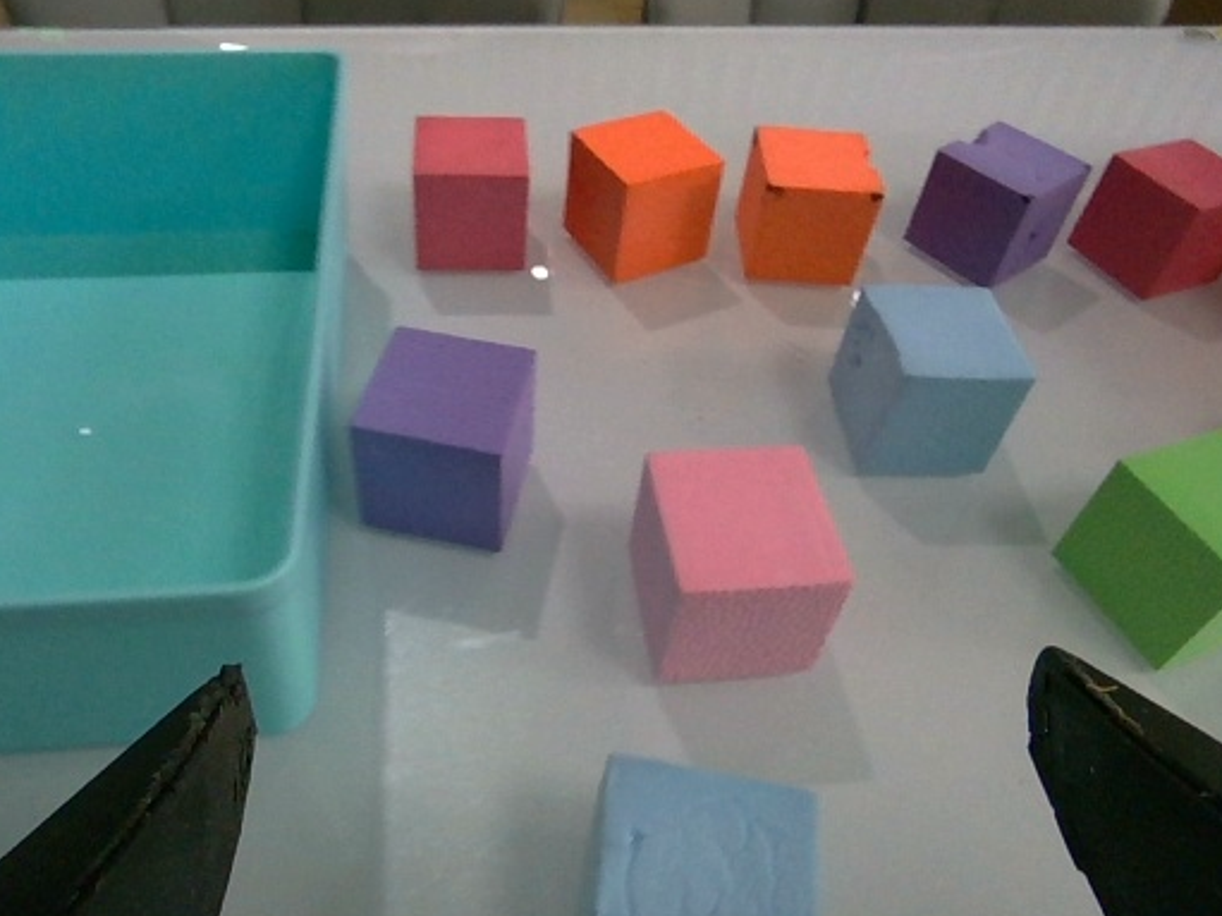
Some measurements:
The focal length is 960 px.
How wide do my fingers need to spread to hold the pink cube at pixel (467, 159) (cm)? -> 5.7
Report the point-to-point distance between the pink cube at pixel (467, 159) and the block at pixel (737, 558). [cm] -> 26.7
